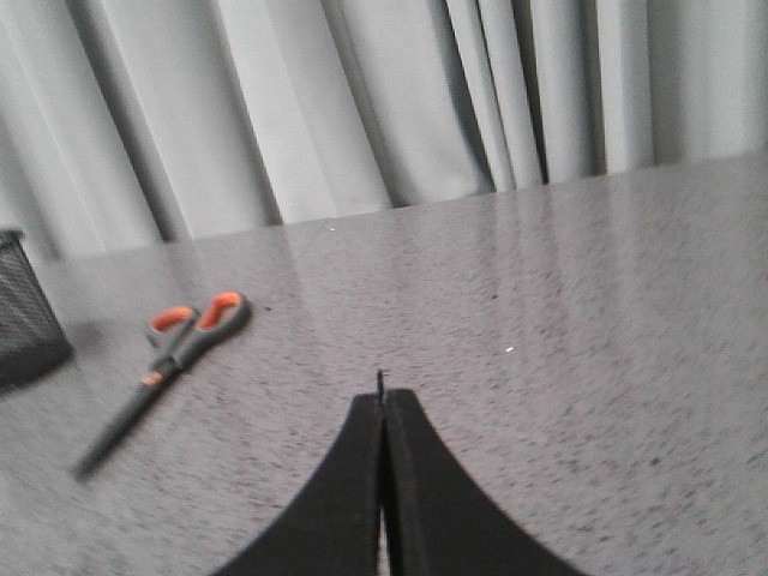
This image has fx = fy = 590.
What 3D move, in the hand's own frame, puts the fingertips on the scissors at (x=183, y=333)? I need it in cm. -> left by 14.2 cm, down by 11.3 cm, forward by 27.9 cm
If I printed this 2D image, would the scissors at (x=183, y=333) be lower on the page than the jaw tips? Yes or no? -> no
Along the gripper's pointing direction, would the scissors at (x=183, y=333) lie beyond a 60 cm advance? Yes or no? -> no
